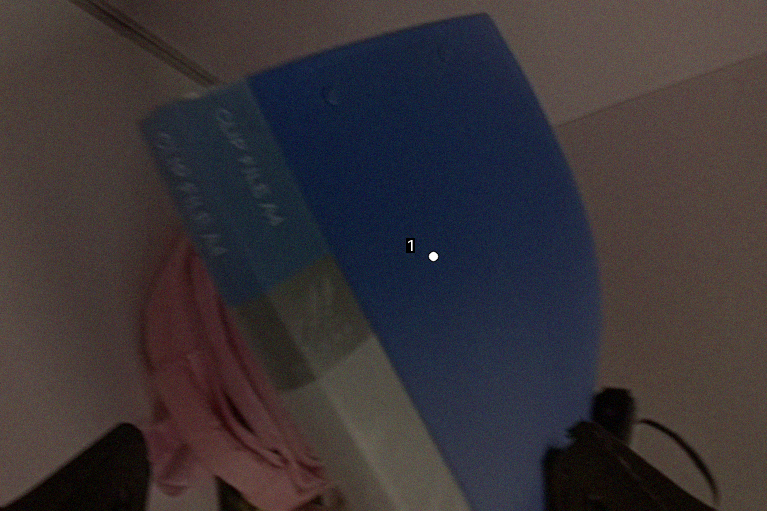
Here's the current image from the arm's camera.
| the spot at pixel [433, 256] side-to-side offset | Right 33 mm |
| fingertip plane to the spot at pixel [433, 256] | 139 mm |
